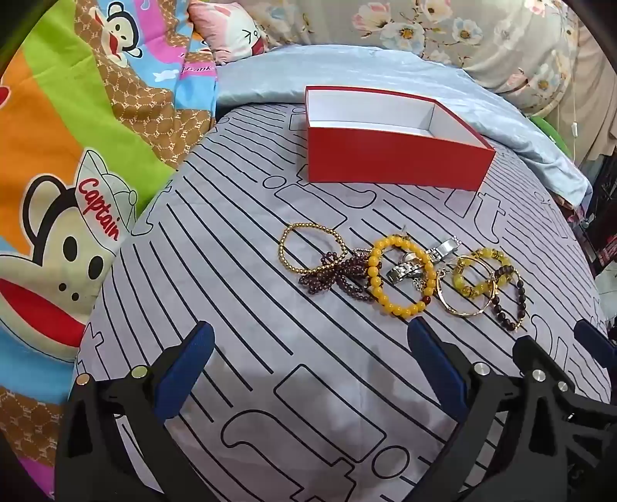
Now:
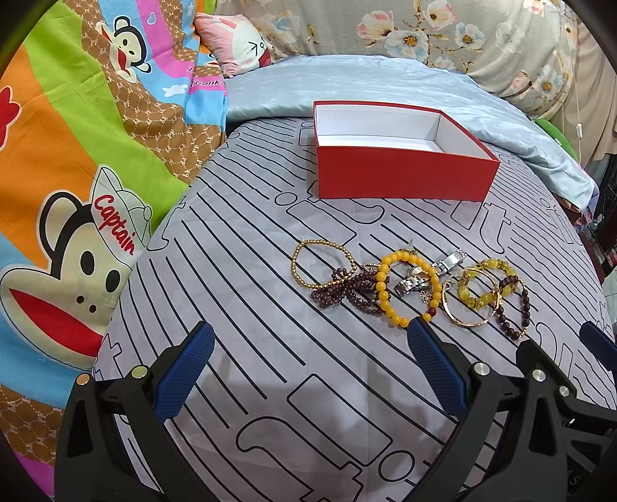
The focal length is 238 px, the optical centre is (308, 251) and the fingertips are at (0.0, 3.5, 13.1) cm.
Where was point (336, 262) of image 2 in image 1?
[326, 246]
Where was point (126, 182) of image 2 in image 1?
[112, 166]
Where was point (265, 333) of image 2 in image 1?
[251, 321]
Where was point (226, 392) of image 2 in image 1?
[210, 384]
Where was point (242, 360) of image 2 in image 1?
[227, 350]
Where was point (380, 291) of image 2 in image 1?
[373, 277]
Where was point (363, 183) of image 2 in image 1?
[355, 167]
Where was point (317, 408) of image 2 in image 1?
[305, 401]
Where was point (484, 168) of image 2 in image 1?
[479, 156]
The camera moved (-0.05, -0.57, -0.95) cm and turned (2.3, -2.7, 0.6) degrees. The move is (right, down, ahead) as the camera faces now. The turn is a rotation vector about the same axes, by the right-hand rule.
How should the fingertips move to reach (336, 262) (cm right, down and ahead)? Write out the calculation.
In image 1: (326, 246)
Lens distortion: small
Without the rotation = (326, 246) rotated by (-2.3, 2.7, -0.6) degrees = (337, 255)
Disparity in y = 255 - 262 = -7 px, too small to triangulate
Depth by eye ≈ 21.1 cm
Right of the camera = (x - centre x) * depth / focal length = (336 - 308) * 21.1 / 238 = 2.5 cm
Down from the camera = (y - centre y) * depth / focal length = (262 - 251) * 21.1 / 238 = 1.0 cm
From the fingertips = (right, down, depth) - fingertips = (2.5, 1.0, 21.1) - (0.0, 3.5, 13.1) = (2.5, -2.5, 8.0) cm
Between the fingers? no
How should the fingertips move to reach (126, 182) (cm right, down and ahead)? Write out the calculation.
In image 1: (112, 166)
Lens distortion: too large to triangulate
Depth by eye ≈ 21.9 cm
Right of the camera ≈ -22.4 cm
Down from the camera ≈ -8.4 cm
From the fingertips = (right, down, depth) - fingertips = (-22.4, -8.4, 21.9) - (0.0, 3.5, 13.1) = (-22.4, -11.9, 8.8) cm
Between the fingers? no
